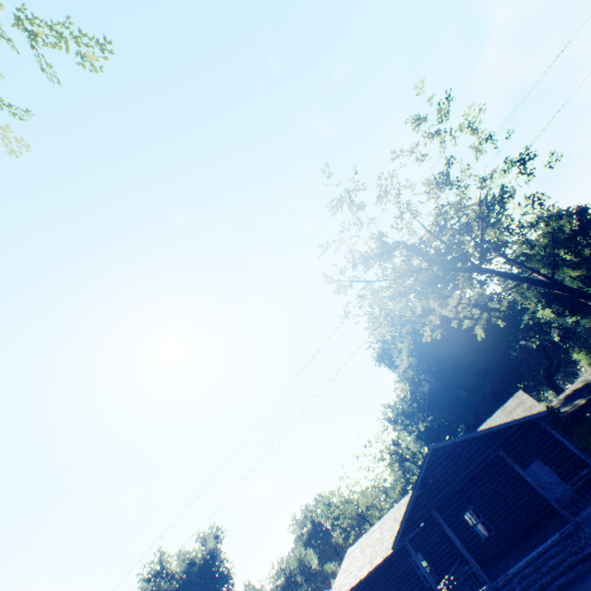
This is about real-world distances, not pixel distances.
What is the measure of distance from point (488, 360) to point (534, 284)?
25049mm

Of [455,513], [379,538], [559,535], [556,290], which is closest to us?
[559,535]

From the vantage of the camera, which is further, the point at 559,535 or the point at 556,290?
the point at 556,290

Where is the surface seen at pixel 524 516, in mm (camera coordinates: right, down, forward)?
(13245, 12817, 17125)

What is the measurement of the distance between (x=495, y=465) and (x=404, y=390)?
21.4 m

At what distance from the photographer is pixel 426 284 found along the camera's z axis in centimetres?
1883

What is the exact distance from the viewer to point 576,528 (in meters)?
13.1

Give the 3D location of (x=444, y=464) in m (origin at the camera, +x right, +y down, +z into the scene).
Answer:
(8.45, 9.60, 16.73)

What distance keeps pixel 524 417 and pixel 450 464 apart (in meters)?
4.72

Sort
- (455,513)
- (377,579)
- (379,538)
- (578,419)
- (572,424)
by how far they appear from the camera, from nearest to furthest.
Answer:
1. (455,513)
2. (377,579)
3. (379,538)
4. (572,424)
5. (578,419)

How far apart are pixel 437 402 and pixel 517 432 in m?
22.5

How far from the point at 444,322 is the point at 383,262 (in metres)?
30.5

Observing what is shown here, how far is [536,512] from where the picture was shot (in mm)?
17359

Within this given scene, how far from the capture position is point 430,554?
19844 mm

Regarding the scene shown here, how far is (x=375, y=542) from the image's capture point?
2367cm

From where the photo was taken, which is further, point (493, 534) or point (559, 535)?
point (493, 534)

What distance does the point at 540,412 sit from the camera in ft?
47.4

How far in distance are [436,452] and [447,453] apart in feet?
1.95

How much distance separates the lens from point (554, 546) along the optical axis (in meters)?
13.3

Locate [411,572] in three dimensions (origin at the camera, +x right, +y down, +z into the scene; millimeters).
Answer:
(7923, 18972, 20203)

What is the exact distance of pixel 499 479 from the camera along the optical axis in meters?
18.8

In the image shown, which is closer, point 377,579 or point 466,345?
point 377,579

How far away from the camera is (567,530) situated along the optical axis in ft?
42.8
